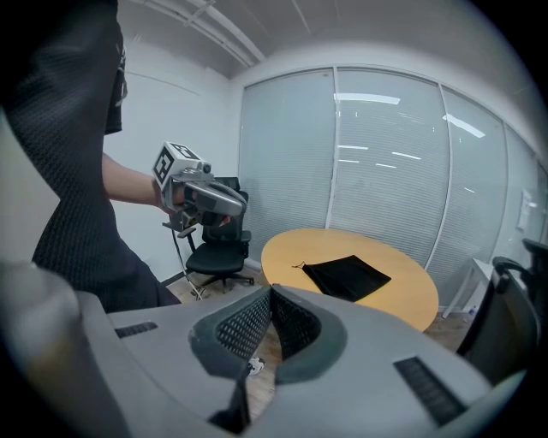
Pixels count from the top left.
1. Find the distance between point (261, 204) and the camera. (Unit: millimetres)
1440 millimetres
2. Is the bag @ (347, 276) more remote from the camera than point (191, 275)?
No
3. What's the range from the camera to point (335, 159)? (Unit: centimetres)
99.7 centimetres
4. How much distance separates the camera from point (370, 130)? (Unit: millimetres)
796 millimetres
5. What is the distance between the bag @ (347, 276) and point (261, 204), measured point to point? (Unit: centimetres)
114.7 centimetres
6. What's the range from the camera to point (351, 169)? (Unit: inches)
37.7 inches
